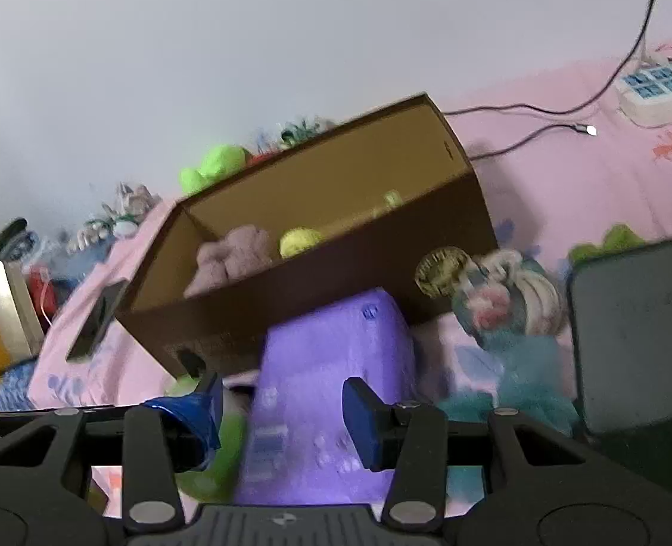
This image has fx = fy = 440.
Query: Say the depth of pixel <149, 12>. Give it in inches. Roughly is fine.
Result: 24
Query: Please tell me the depth of pixel <468, 343> as seen from the camera. Give it in inches. Roughly is fine.
Result: 12
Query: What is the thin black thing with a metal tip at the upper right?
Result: A cable
Query: For this photo, is the box at <316, 292> or the purple pack at <323, 393> closer to the camera?
Result: purple pack
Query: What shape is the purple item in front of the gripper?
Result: It is roughly rectangular with rounded corners.
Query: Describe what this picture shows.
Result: A black gripper is in front of an open brown box, a purple package and several soft, colourful items on a pink patterned cloth, with a pale wall behind.
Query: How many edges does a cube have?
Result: A cube has 12 edges.
